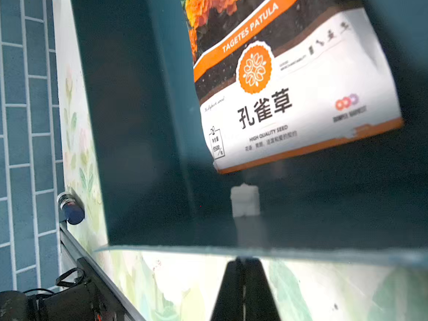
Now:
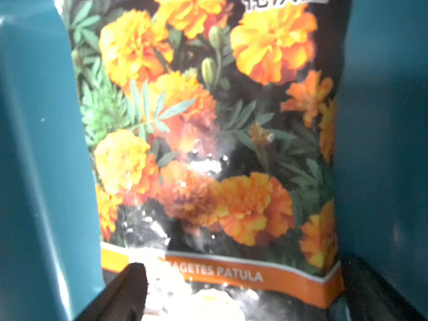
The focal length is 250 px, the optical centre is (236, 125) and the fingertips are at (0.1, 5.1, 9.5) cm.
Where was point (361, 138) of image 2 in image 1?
out of view
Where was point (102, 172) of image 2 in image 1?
[189, 16]
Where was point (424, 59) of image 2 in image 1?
out of view
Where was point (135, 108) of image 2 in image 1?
out of view
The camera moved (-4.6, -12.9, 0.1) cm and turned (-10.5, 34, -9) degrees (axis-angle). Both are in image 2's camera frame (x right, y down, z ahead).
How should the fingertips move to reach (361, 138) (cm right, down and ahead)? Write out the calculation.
Match in image 1: out of view, so can't triangulate
Estimated depth ≈ 9.0 cm
Right of the camera = (x - centre x) × depth / focal length = (361 - 236) × 9.0 / 250 = 4.5 cm
Down from the camera = (y - centre y) × depth / focal length = (138 - 125) × 9.0 / 250 = 0.5 cm
Offset = (right, down, depth) - fingertips = (4.5, 0.5, 9.0) - (0.1, 5.1, 9.5) = (4.4, -4.6, -0.5) cm
Would the fingertips close on that exact spot? no
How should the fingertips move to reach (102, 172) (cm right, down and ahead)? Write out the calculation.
Match in image 1: (189, 16)
Lens distortion: small
Without the rotation = (189, 16) rotated by (10.5, -34, 9) degrees = (3, -127)
Disparity in y = -127 - 172 = -299 px
Pixels from centre = -127 - 125 = -252 px
Depth = (focal length × move down - pixels from centre × move ahead) / disparity = (250 × (-12.9) - (-252) × 0.1) / (-299) = (-3225 - (-25.2)) / (-299) = -3199.8 / (-299) = 10.7 cm
Right of the camera = (x - centre x) × depth / focal length = (102 - 236) × 10.7 / 250 = -5.7 cm
Down from the camera = (y - centre y) × depth / focal length = (172 - 125) × 10.7 / 250 = 2.0 cm
Offset = (right, down, depth) - fingertips = (-5.7, 2.0, 10.7) - (0.1, 5.1, 9.5) = (-5.8, -3.1, 1.2) cm
Would the fingertips close on that exact spot? no
